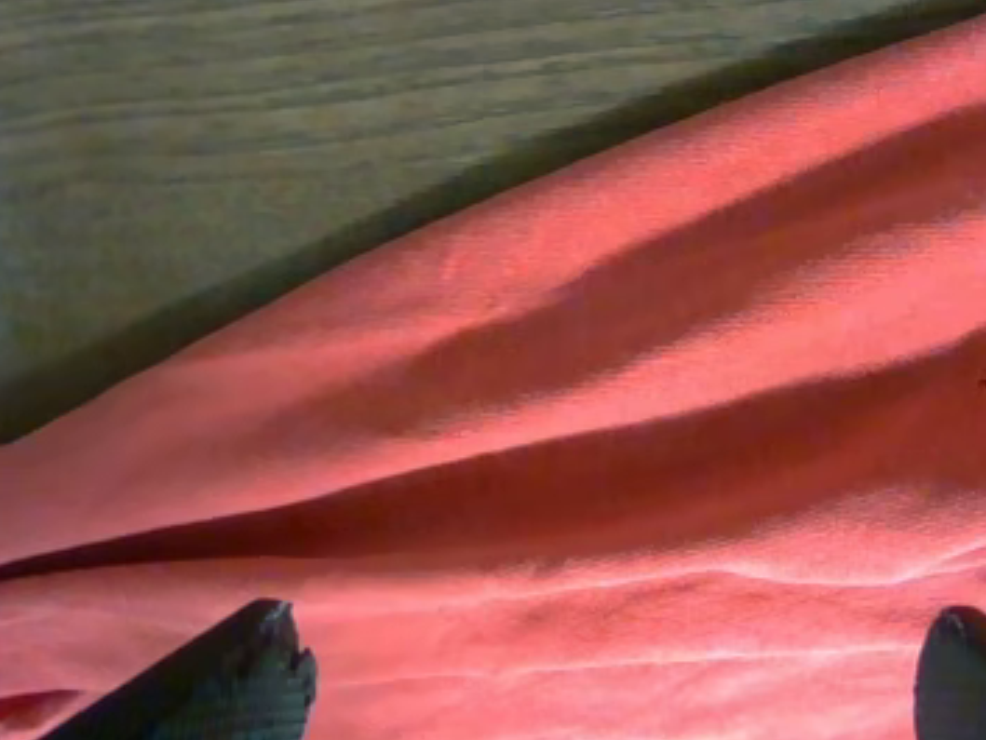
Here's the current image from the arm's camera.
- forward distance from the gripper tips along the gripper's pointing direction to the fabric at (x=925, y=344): 4 in
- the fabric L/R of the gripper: right
